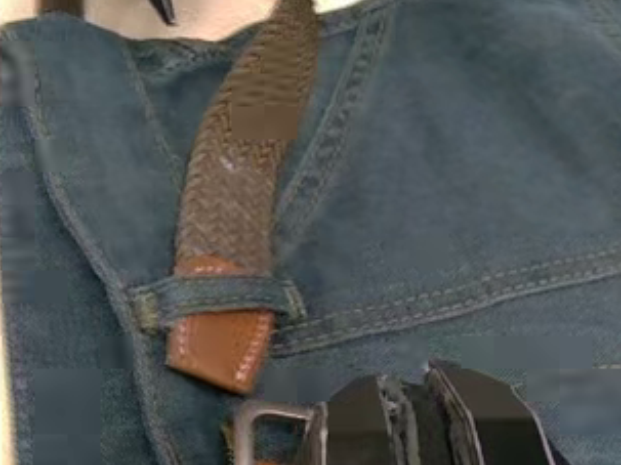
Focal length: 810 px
what depth is the spot at 162,181 at
Roughly is fine. Write numbers in words. Twenty-four centimetres
The spot at 396,87 closer than the spot at 242,140? No
the depth at the spot at 468,123? Roughly is fine. Write numbers in words. Thirty centimetres
Determine whether the spot at 492,457 is positioned farther from the camera than the spot at 517,89. No
